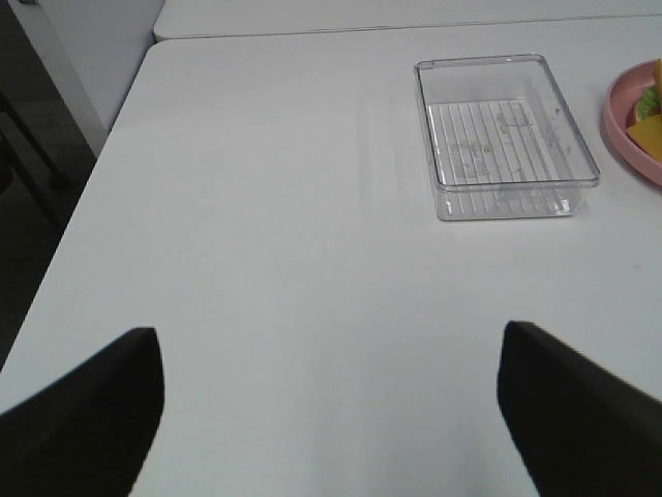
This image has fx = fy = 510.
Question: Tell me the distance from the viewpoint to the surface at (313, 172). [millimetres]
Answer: ~515 millimetres.

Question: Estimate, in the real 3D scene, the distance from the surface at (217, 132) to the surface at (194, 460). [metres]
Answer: ~0.344 metres.

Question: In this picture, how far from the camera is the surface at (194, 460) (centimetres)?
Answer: ~34.2 centimetres.

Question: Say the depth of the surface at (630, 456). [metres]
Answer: ~0.074 metres.

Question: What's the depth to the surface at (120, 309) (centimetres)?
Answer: ~42.2 centimetres.

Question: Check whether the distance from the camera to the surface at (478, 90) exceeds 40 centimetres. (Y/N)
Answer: Y.

